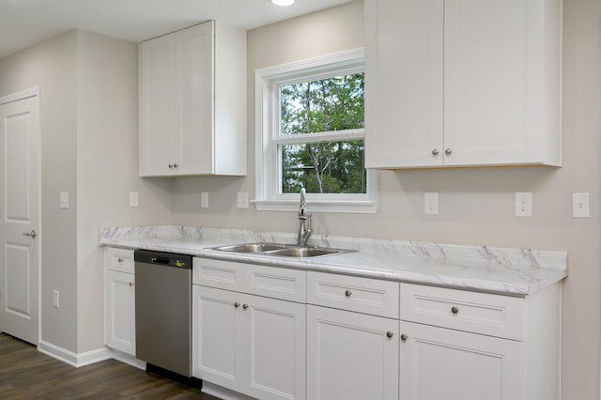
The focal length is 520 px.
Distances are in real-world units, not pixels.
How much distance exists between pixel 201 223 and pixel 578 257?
2.65m

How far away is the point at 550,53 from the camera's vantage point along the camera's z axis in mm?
2238

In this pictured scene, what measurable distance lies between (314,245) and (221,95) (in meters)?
1.21

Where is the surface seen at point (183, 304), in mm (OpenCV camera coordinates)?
(-717, 642, 3164)

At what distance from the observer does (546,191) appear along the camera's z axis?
95.4 inches

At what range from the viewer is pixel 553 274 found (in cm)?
223

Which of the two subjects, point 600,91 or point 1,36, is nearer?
point 600,91

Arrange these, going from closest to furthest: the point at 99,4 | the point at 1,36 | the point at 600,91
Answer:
1. the point at 600,91
2. the point at 99,4
3. the point at 1,36

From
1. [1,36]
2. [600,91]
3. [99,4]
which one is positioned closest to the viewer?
[600,91]

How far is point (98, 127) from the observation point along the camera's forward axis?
378 centimetres

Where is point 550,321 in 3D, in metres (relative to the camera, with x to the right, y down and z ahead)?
(1.09, 0.53, 2.25)

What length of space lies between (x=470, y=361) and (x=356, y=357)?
0.54m

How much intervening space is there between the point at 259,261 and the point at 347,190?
840 mm

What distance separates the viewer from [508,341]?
1.95 m

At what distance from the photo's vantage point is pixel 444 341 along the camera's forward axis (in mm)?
2111

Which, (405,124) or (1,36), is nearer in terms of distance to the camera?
(405,124)

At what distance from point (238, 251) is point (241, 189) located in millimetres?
546

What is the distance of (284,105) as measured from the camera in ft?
12.0

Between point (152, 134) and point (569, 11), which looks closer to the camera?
point (569, 11)

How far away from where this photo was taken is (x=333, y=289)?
2.46 meters

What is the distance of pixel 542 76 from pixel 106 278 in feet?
10.2

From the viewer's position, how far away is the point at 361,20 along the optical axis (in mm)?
3088

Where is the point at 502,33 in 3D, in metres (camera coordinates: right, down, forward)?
(0.88, -0.72, 2.23)
